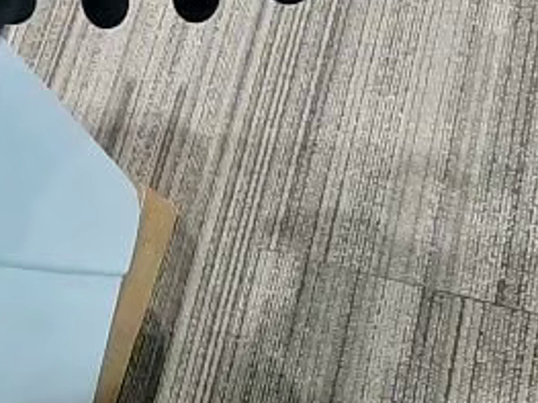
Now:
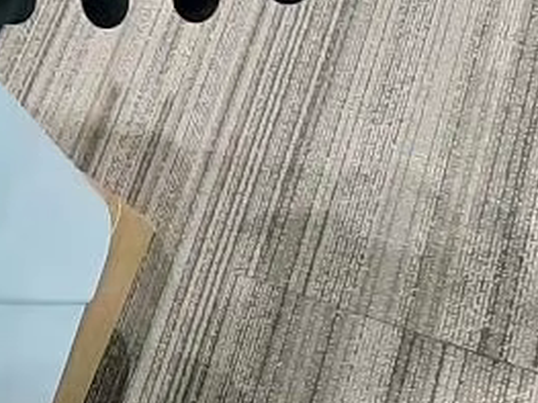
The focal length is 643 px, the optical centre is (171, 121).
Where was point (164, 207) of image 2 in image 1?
[185, 191]
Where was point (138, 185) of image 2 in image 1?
[158, 172]
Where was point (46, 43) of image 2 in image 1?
[60, 45]
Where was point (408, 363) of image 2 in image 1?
[429, 318]
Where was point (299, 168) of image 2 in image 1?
[312, 143]
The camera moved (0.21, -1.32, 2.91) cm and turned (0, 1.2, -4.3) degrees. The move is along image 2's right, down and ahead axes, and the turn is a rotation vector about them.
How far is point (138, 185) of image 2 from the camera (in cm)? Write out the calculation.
Same point in image 1: (158, 172)
Lens distortion: small
Corrected for the turn = (158, 172) rotated by (0, -1.2, 4.3) degrees = (141, 170)
Parallax in y = 170 - 185 = -15 px
Pixels from centre = 170 - 121 = 49 px
Depth = (focal length * move down - pixels from centre * move ahead) / parallax = (643 * (-1.32) - 49 * 2.91) / (-15) = (-848.76 - 142.59) / (-15) = -991.35 / (-15) = 66.1 cm
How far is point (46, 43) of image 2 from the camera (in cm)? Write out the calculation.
Same point in image 1: (60, 45)
Lens distortion: small
Corrected for the turn = (60, 45) rotated by (0, -1.2, 4.3) degrees = (52, 36)
Parallax in y = 36 - 43 = -7 px, too small to triangulate
Depth by eye ≈ 77.1 cm
